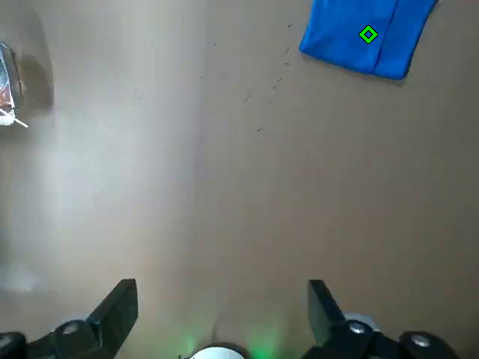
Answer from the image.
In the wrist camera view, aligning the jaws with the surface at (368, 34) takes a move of 20.3 centimeters right and 24.5 centimeters up.
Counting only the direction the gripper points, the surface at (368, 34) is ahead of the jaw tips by 31.5 centimeters.
